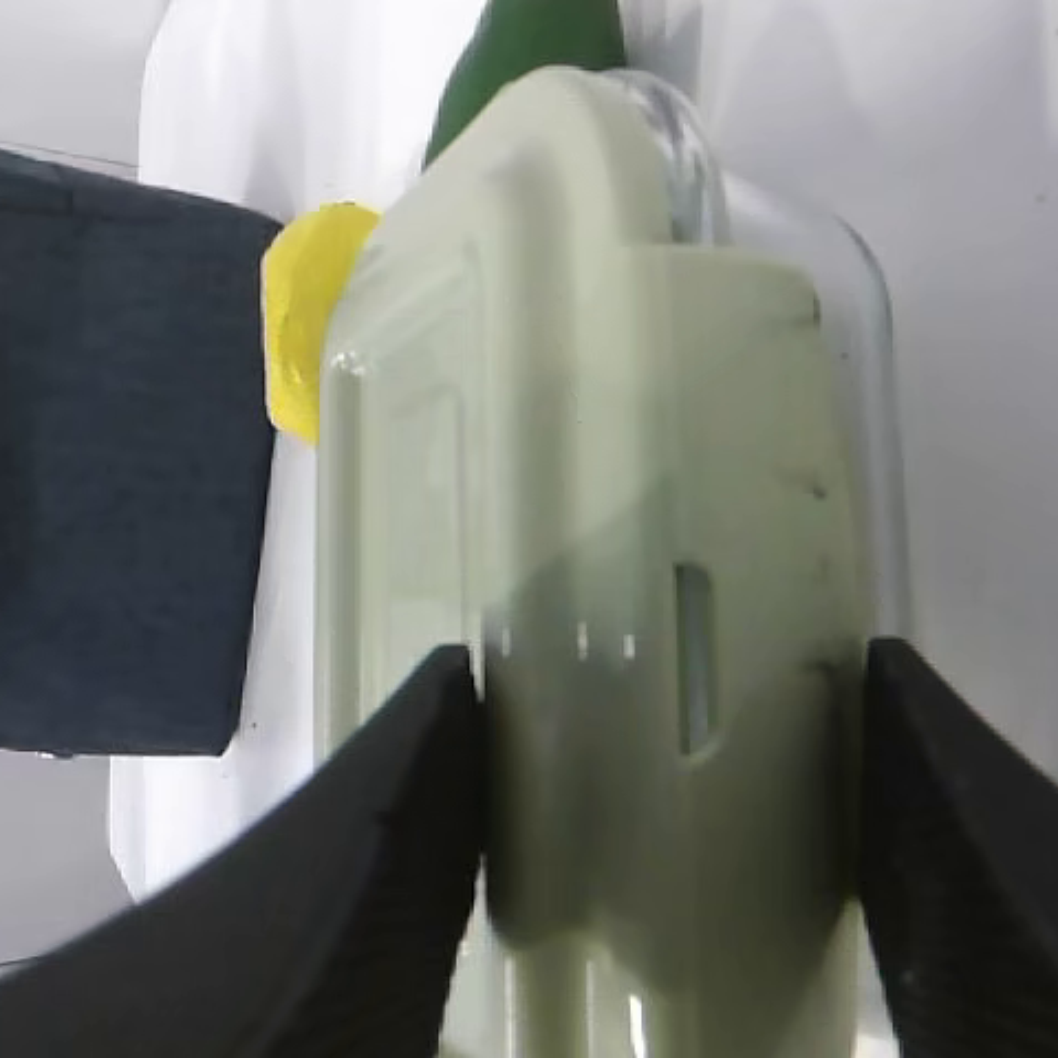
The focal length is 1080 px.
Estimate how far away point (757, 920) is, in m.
0.10
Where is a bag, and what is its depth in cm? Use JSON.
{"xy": [100, 439], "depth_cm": 36.8}
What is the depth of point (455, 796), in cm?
10.0
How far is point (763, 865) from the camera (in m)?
0.10
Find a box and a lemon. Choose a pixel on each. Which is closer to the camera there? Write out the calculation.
Box: pixel (629, 397), depth ≈ 9.7 cm
Lemon: pixel (296, 307), depth ≈ 28.2 cm
Compare the depths: 9.7 < 28.2
Closer: box
